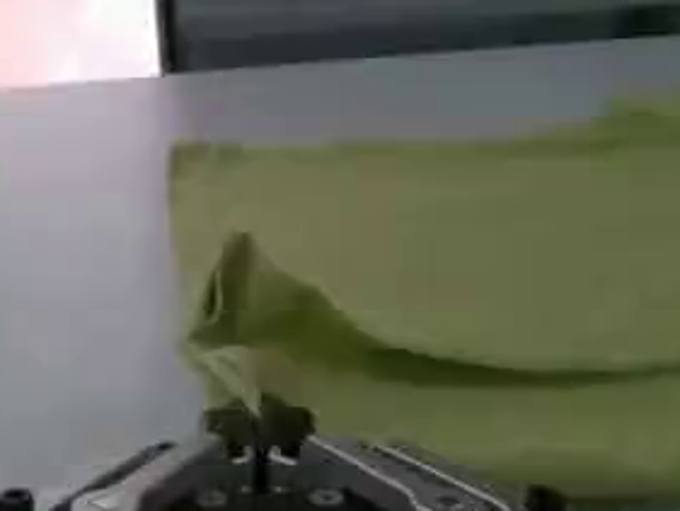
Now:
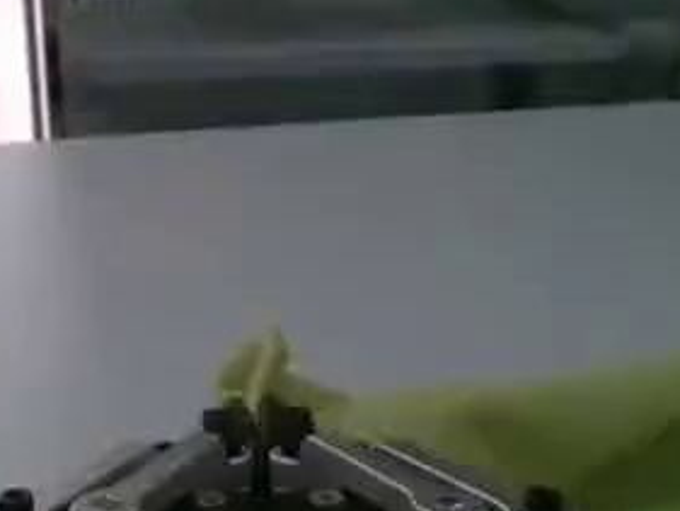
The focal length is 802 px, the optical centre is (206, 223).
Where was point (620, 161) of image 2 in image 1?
[654, 86]
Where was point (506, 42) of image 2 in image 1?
out of view
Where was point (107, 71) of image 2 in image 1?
[219, 24]
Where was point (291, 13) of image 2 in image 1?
out of view
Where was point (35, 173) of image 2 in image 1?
[134, 100]
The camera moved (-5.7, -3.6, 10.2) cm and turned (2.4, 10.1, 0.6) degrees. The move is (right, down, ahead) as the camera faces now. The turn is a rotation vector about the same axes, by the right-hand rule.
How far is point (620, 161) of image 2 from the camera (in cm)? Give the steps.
Same point in image 1: (654, 86)
Lens distortion: small
Without the rotation = (654, 86) rotated by (-2.4, -10.1, -0.6) degrees = (480, 126)
Disparity in x = 480 − 620 = -140 px
Pixels from centre = 480 − 206 = 274 px
Depth = (focal length × move right − pixels from centre × move ahead) ÷ disparity = (802 × (-5.7) − 274 × 10.2) ÷ (-140) = (-4571.4 − 2794.8) ÷ (-140) = -7366.2 ÷ (-140) = 52.6 cm
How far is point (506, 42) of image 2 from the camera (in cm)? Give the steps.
Same point in image 1: out of view, so can't triangulate
Depth by eye ≈ 122.2 cm
